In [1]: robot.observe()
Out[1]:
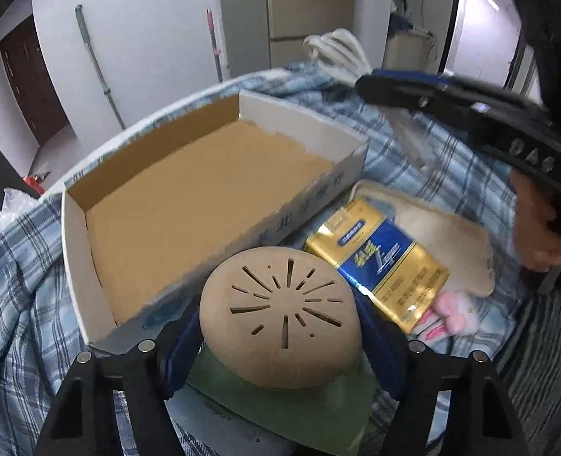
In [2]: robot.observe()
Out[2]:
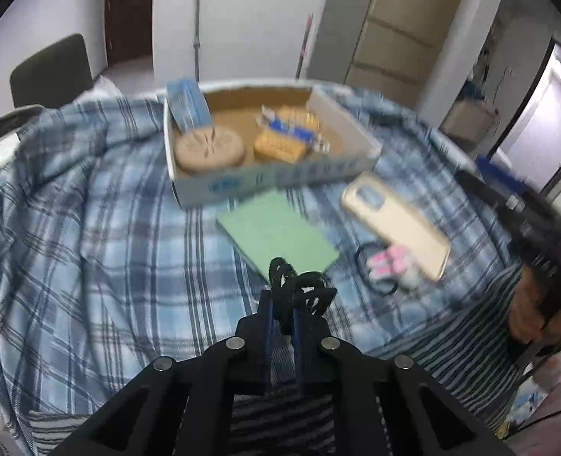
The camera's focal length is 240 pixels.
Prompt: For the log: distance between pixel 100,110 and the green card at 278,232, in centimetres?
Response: approx. 28.8 cm

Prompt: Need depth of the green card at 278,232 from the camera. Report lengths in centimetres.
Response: approx. 21.0 cm

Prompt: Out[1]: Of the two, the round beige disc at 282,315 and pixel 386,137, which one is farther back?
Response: pixel 386,137

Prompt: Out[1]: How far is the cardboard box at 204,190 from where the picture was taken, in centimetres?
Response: approx. 20.3 cm

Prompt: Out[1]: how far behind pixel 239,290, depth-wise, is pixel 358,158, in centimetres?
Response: approx. 7.6 cm

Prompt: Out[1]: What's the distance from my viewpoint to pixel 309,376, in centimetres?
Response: approx. 7.8 cm

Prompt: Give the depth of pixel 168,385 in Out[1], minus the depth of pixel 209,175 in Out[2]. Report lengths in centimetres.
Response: -13.3 cm

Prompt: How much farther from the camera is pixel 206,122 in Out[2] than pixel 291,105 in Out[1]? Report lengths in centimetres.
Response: 5.3 cm

